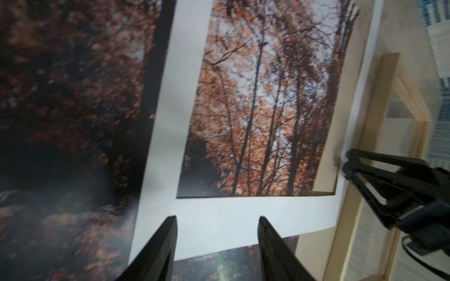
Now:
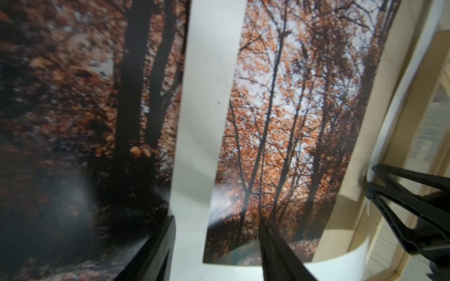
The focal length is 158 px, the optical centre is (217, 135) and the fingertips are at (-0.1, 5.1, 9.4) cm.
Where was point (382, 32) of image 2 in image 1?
[340, 50]
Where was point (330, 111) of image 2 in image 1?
[303, 106]
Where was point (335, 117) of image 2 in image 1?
[308, 112]
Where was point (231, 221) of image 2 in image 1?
[224, 191]
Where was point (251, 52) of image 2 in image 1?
[239, 54]
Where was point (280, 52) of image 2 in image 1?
[260, 56]
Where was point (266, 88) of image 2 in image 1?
[251, 82]
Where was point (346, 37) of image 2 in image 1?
[310, 51]
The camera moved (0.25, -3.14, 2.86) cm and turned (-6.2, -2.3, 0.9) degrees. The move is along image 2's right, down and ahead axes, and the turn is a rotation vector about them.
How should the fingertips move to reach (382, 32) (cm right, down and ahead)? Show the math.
In image 1: (340, 50)
Lens distortion: small
Corrected for the turn = (340, 50) rotated by (6.2, 2.3, -0.9) degrees = (358, 21)
Parallax in x = 358 - 382 = -24 px
Pixels from centre = 358 - 217 = 141 px
Depth = (focal length * move right - pixels from centre * move ahead) / parallax = (158 * 0.25 - 141 * 2.86) / (-24) = (39.5 - 403.26) / (-24) = -363.76 / (-24) = 15.2 cm
Right of the camera: about 16.1 cm
Down from the camera: about -9.3 cm
Offset = (right, down, depth) - fingertips = (16.1, -9.3, 15.2) - (-0.1, 5.1, 9.4) = (16.2, -14.4, 5.8) cm
If I closed now, would that point be between the fingertips? no
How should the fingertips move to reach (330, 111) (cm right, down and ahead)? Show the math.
In image 1: (303, 106)
Lens distortion: small
Corrected for the turn = (303, 106) rotated by (6.2, 2.3, -0.9) degrees = (313, 85)
Parallax in y = 85 - 111 = -26 px
Pixels from centre = 85 - 135 = -50 px
Depth = (focal length * move down - pixels from centre * move ahead) / parallax = (158 * (-3.14) - (-50) * 2.86) / (-26) = (-496.12 - (-143)) / (-26) = -353.12 / (-26) = 13.6 cm
Right of the camera: about 9.9 cm
Down from the camera: about -2.0 cm
Offset = (right, down, depth) - fingertips = (9.9, -2.0, 13.6) - (-0.1, 5.1, 9.4) = (10.0, -7.1, 4.2) cm
If I closed now, would that point be between the fingertips? no
